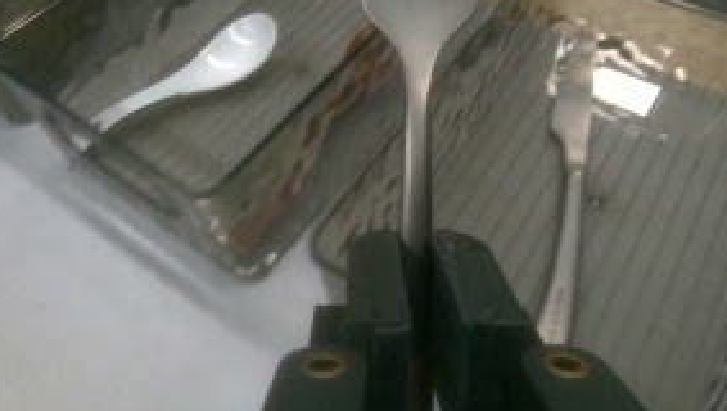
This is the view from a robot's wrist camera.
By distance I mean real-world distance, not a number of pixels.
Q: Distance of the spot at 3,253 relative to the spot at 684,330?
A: about 33.4 centimetres
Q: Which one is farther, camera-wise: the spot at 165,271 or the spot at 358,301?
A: the spot at 165,271
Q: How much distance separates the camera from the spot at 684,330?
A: about 24.3 centimetres
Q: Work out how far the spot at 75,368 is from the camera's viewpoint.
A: about 25.1 centimetres
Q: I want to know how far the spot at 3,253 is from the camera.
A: about 28.9 centimetres
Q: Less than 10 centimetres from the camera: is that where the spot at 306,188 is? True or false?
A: false
